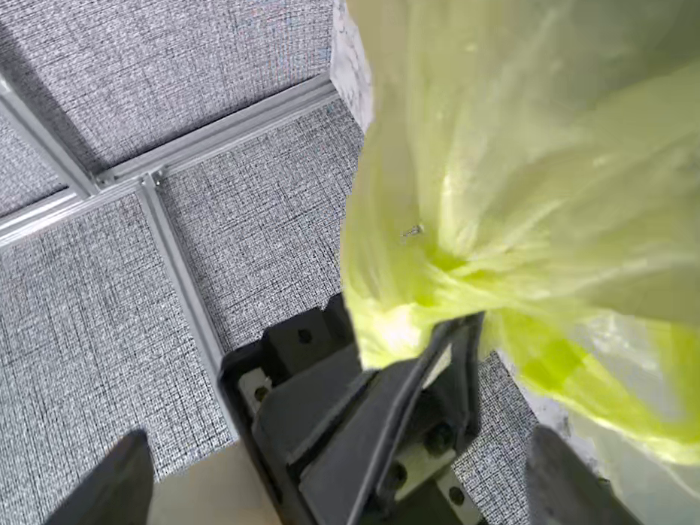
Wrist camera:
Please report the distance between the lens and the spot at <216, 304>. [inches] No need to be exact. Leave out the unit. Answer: 34
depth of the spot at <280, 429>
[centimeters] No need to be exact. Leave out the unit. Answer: 18
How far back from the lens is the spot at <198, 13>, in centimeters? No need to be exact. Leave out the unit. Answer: 68
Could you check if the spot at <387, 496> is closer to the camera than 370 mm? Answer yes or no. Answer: Yes.
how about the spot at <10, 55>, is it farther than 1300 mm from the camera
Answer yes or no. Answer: No.
